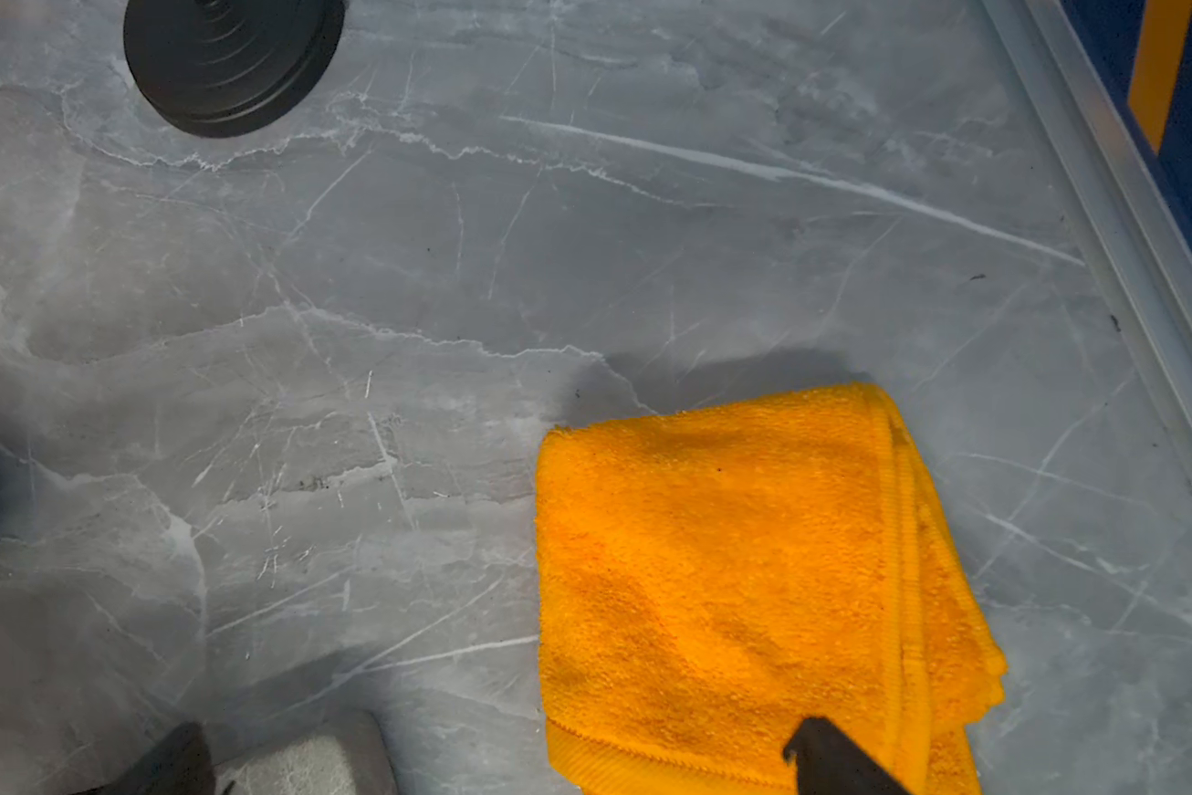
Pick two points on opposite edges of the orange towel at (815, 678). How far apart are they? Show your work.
Real size: about 14.5 cm
Edges: (545, 720), (1000, 650)
Size in the image = sqrt((1000 - 545)^2 + (720 - 650)^2) = 460 px
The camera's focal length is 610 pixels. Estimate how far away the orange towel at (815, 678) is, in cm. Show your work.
Distance = focal length * real size / size in the image = 610 * 14.5 / 460 = 19.2 cm
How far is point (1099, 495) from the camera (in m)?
0.21
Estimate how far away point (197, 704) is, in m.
0.26
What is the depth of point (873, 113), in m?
0.25
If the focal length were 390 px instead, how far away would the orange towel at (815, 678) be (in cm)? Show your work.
Distance = focal length * real size / size in the image = 390 * 14.5 / 460 = 12.3 cm
